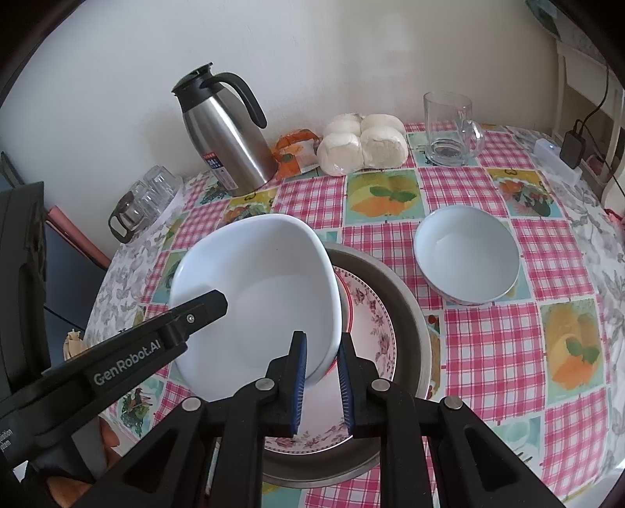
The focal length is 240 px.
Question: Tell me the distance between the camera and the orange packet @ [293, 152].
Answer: 0.40 m

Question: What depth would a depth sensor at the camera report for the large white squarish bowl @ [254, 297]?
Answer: 0.17 m

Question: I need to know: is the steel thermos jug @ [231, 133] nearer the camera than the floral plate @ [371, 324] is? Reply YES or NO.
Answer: NO

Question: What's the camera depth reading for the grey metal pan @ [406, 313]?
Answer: 0.18 m

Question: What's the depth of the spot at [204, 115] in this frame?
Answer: 0.31 m

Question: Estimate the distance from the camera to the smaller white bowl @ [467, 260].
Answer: 0.22 m

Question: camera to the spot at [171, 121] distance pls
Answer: 0.48 m

